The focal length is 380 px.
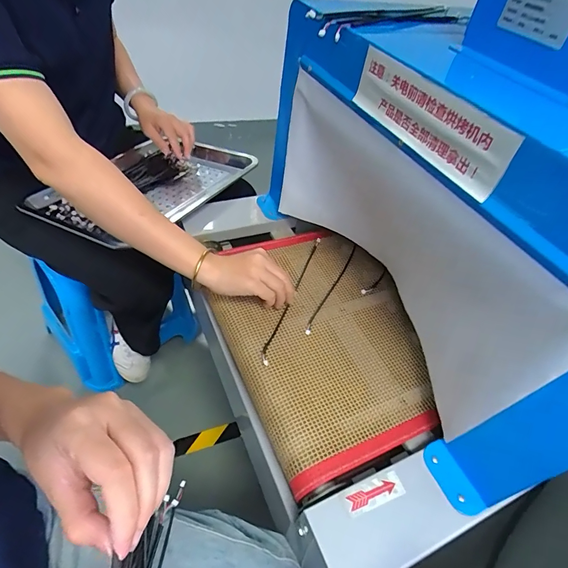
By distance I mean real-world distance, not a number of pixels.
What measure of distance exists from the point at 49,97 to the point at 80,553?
1.803 feet

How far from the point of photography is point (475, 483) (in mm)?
408

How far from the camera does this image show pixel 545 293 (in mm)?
303

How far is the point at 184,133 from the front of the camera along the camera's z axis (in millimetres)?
807

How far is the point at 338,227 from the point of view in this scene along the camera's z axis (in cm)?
64.8

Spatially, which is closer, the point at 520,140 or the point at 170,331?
the point at 520,140

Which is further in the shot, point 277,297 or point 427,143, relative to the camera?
point 277,297

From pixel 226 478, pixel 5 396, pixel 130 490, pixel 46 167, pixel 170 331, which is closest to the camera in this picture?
pixel 130 490

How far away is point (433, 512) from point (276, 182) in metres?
0.587

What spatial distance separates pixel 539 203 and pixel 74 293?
902 millimetres

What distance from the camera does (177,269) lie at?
0.530 metres

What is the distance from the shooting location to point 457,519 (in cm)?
40.0

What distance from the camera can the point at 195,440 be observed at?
986 millimetres

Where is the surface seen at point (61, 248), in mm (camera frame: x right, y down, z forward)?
(-399, -64, 676)

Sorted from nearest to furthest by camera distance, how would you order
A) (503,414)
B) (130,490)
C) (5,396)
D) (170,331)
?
(130,490), (5,396), (503,414), (170,331)

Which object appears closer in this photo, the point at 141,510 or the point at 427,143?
the point at 141,510

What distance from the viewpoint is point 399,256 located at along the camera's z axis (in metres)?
0.528

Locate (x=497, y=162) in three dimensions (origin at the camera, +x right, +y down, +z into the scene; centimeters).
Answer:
(17.8, -10.1, 31.4)

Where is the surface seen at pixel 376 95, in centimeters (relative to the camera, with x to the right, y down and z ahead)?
(10.8, -22.0, 43.8)

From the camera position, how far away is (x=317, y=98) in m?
0.539

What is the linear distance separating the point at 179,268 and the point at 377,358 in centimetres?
31.2

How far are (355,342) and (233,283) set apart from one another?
20.0 cm

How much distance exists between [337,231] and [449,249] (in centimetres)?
26.7
